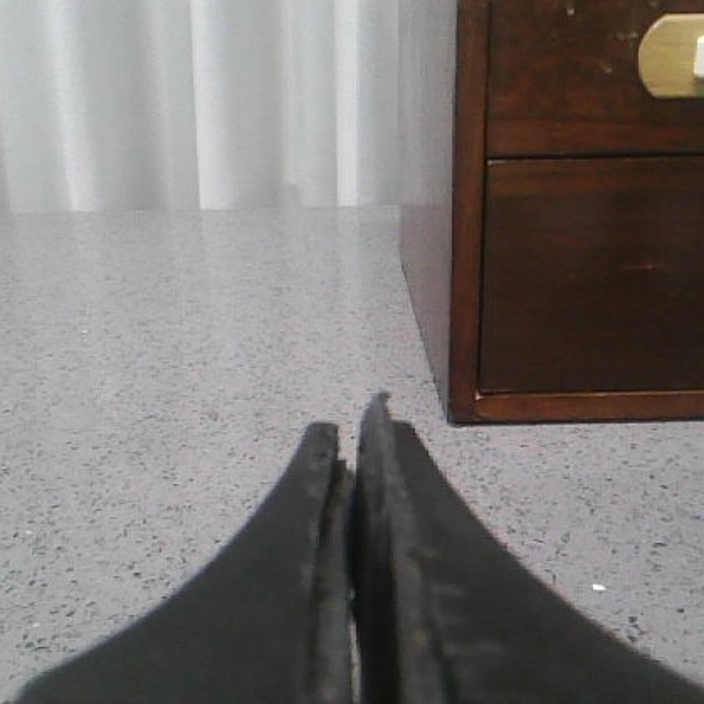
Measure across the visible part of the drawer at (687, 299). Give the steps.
Physical size ≈ 10.0 cm
Edges: (685, 157), (689, 390)
Size in pixels = √((689 − 685)² + (390 − 157)²) = 233 px
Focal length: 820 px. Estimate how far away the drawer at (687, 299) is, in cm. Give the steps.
Depth = focal length × physical size / size in pixels = 820 × 10.0 / 233 = 35.2 cm
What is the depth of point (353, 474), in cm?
11.6
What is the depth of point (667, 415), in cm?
35.5
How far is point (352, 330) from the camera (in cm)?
46.6
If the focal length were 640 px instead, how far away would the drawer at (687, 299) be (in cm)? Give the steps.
Depth = focal length × physical size / size in pixels = 640 × 10.0 / 233 = 27.5 cm
